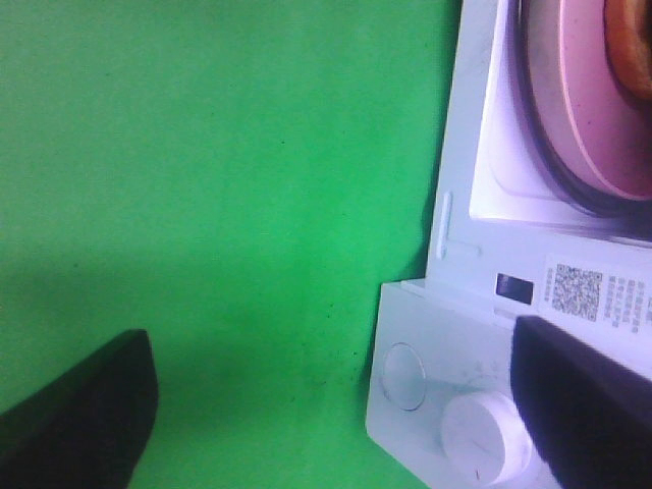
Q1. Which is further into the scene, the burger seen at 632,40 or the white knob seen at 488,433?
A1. For the burger seen at 632,40 versus the white knob seen at 488,433, the deeper object is the burger.

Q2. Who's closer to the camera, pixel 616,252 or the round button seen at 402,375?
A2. Of pixel 616,252 and the round button seen at 402,375, the camera is closer to pixel 616,252.

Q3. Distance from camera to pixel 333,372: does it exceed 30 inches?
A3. no

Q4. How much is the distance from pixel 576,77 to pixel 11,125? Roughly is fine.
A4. Measured point to point, pixel 576,77 and pixel 11,125 are 11 inches apart.

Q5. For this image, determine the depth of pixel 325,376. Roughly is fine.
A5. The distance between the lens and pixel 325,376 is 12 inches.

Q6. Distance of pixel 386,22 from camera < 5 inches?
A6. no

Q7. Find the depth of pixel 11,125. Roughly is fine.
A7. Along the camera's viewing axis, pixel 11,125 is 8 inches out.

